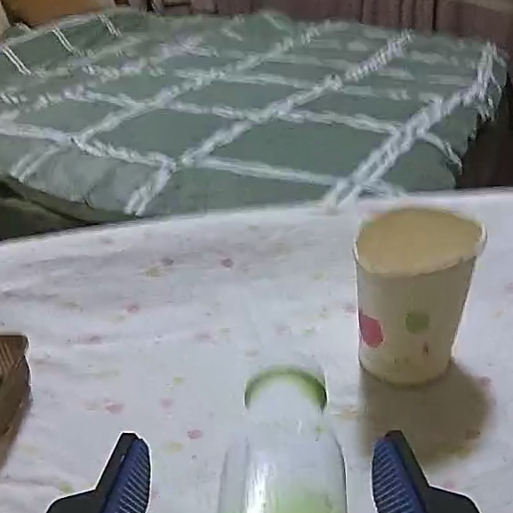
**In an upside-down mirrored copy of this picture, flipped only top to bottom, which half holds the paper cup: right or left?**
Right

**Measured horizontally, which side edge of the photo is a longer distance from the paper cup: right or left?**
Left

